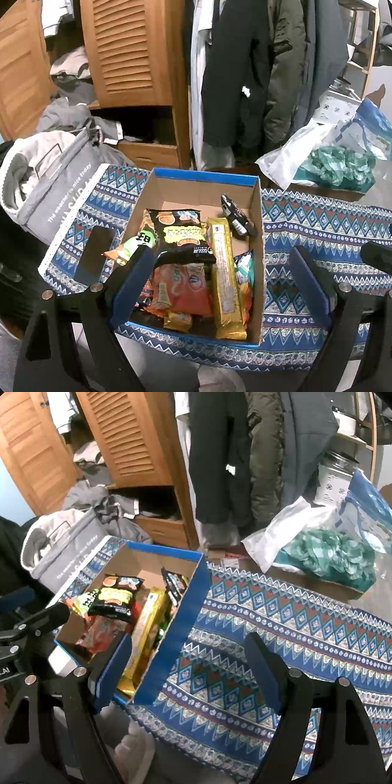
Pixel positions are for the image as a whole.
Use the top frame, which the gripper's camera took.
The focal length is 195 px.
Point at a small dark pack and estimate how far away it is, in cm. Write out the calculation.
Pixel: (237, 218)
Opposite edges: (220, 199), (249, 236)
Apparent size = √((249 - 220)² + (236 - 199)²) = 47 px
True size ≈ 8.4 cm
Distance = focal length × true size / apparent size = 195 × 8.4 / 47 = 34.9 cm
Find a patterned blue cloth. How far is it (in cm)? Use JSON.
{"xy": [332, 230], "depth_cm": 42.5}
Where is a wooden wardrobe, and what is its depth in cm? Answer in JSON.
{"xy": [126, 41], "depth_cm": 47.8}
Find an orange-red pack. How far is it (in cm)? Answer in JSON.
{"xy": [186, 288], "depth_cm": 25.6}
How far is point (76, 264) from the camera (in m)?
0.35
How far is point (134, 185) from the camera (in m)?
0.50
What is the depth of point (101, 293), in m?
0.07
